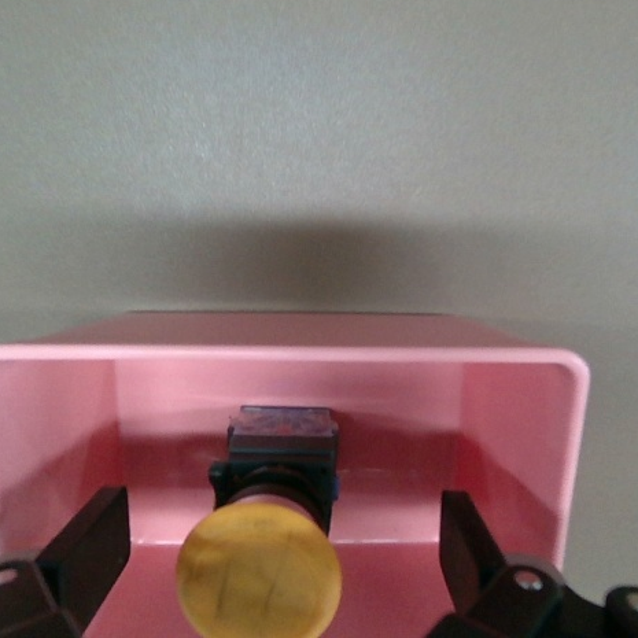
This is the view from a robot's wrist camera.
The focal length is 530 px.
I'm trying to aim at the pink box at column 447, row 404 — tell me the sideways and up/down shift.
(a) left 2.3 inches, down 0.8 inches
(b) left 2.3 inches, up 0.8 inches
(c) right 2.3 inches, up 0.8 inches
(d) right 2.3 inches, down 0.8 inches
c
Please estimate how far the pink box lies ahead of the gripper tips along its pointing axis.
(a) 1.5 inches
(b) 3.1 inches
a
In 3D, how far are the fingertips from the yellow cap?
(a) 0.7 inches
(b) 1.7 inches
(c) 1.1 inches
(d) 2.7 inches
b
